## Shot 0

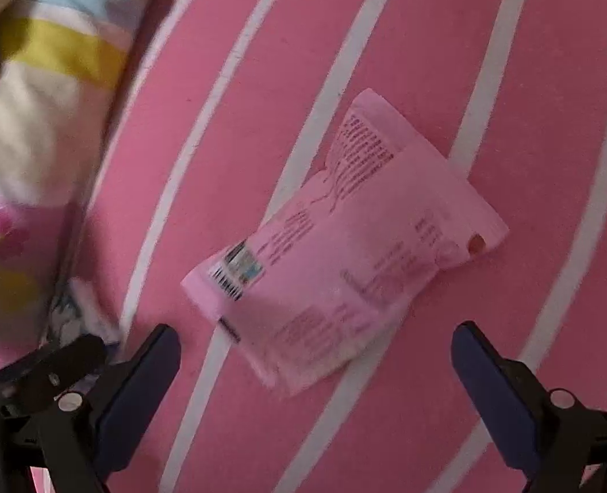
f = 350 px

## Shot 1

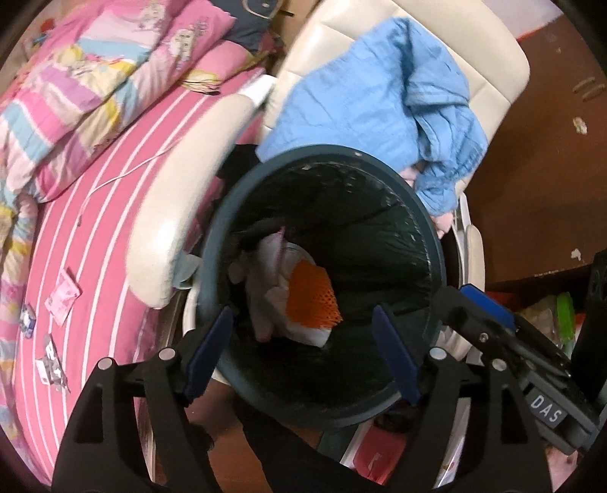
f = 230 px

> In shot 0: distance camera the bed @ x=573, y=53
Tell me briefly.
About 4.4 inches.
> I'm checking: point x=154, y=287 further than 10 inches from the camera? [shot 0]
No
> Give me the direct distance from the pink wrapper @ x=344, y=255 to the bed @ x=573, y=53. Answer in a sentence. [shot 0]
I'd say 5.7 inches.
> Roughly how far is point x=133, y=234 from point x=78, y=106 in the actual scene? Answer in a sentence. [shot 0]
My estimate is 3.4 inches.
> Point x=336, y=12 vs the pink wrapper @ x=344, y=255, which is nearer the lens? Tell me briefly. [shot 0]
Going with the pink wrapper @ x=344, y=255.
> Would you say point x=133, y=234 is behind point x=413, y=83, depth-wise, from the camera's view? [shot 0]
Yes
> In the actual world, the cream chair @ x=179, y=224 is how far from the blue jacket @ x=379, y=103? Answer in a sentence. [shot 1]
It's about 11.3 inches.
